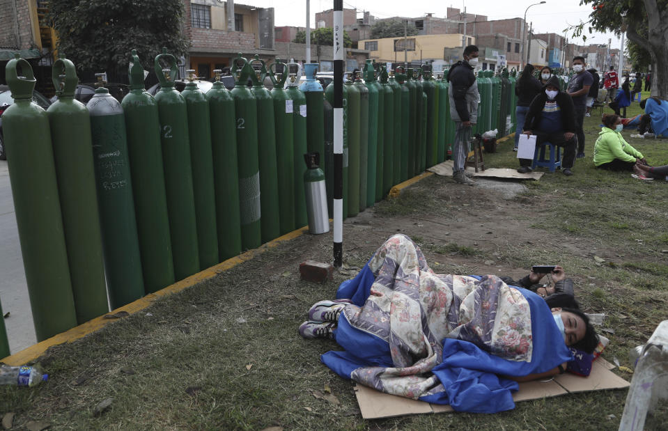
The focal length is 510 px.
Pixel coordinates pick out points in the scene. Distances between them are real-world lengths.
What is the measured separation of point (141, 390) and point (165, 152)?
188 cm

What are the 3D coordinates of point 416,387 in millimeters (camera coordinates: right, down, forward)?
(440, 922, 2750)

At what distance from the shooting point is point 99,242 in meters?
3.42

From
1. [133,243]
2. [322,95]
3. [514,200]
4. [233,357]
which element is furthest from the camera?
[514,200]

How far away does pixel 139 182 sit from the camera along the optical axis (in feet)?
12.4

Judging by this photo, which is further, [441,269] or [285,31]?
[285,31]

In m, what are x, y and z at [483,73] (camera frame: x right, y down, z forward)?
(3.70, -3.51, 12.67)

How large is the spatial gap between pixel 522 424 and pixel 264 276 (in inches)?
95.3

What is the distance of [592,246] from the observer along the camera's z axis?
17.7 feet

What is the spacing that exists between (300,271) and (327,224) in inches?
46.9

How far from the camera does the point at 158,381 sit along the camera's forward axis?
2.86 meters

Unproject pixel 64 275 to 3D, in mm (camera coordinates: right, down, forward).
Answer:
(-1695, 377, 3227)

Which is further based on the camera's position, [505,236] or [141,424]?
[505,236]

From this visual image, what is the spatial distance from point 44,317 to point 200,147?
171 cm

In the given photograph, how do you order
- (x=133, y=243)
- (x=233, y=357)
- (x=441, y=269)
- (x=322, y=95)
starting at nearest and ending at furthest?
(x=233, y=357), (x=133, y=243), (x=441, y=269), (x=322, y=95)

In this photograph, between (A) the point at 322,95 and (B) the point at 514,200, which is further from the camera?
(B) the point at 514,200

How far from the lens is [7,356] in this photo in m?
3.04

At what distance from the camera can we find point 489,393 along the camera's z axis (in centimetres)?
264

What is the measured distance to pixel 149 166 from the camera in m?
3.77

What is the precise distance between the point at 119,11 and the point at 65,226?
1706cm

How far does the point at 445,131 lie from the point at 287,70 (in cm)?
520

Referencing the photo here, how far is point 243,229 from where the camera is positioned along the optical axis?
15.8 feet

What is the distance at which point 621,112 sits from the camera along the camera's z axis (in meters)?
21.2
